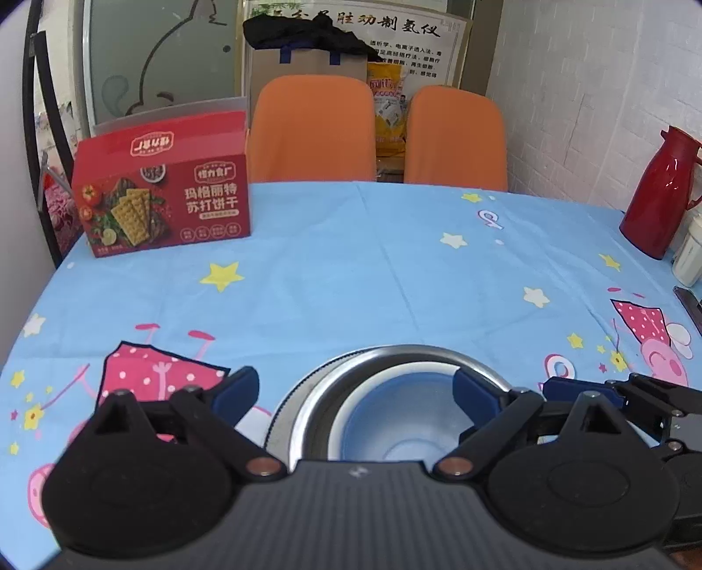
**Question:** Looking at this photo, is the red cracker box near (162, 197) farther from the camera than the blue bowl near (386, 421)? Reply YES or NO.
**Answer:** YES

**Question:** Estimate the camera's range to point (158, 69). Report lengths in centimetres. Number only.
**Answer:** 94.9

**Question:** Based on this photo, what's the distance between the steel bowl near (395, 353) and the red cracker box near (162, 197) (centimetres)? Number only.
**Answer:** 31.1

